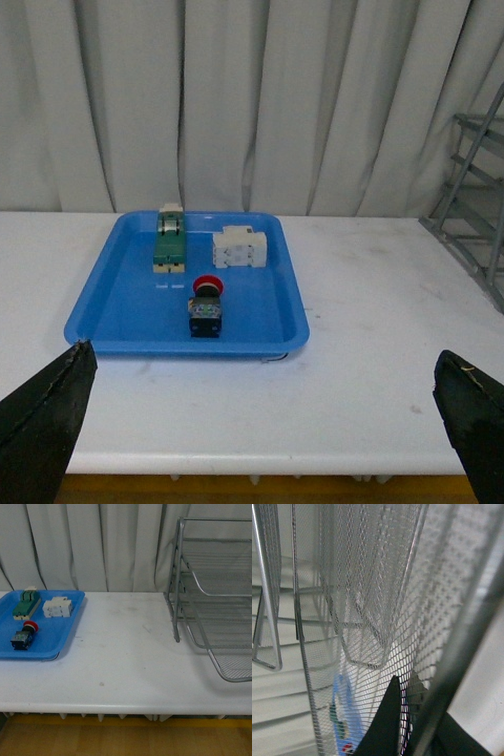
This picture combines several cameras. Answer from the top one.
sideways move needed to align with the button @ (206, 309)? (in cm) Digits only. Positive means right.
-2.3
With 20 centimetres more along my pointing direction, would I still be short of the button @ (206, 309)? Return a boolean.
true
